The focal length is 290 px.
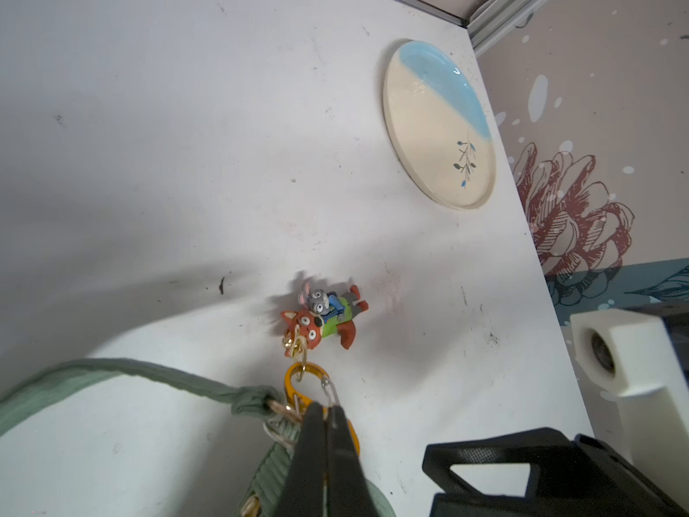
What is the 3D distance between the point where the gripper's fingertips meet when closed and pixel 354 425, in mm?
158

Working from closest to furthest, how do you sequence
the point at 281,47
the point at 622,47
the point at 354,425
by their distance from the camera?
the point at 354,425 < the point at 281,47 < the point at 622,47

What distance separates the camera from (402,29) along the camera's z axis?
1.244ft

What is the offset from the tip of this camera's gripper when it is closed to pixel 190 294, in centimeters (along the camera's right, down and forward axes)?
(-9.3, -2.7, 8.4)

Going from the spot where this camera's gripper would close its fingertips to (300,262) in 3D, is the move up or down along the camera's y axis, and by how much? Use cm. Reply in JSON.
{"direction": "up", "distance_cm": 4.6}

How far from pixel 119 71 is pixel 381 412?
0.998 ft

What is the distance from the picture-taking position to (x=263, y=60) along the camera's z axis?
24.4 cm

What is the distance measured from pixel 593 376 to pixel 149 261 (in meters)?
0.250

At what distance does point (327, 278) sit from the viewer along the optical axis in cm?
24.3

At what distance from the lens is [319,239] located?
246 mm

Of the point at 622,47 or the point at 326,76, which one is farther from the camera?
the point at 622,47

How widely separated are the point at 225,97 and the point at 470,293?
1.055 feet

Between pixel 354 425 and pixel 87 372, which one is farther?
pixel 354 425

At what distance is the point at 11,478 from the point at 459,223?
409 mm

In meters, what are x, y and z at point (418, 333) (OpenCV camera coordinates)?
(0.073, 0.070, 0.295)

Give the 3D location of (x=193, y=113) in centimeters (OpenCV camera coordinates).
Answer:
(-10.9, -9.8, 20.1)

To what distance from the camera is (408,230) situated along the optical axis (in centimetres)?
31.3

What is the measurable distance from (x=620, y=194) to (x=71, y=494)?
0.658 metres

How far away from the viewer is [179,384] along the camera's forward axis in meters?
0.168

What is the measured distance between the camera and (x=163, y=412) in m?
0.161

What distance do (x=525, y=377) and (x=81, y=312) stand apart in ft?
1.523

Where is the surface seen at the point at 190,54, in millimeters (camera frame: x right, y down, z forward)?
(-115, -142, 207)

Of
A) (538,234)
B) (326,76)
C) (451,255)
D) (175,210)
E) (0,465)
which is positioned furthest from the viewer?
(538,234)

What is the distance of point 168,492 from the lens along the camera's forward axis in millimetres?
156

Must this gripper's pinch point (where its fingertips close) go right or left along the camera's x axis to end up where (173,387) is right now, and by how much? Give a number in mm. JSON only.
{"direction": "left", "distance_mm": 95}

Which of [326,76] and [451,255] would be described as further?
[451,255]

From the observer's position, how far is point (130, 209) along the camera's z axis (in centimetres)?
16.9
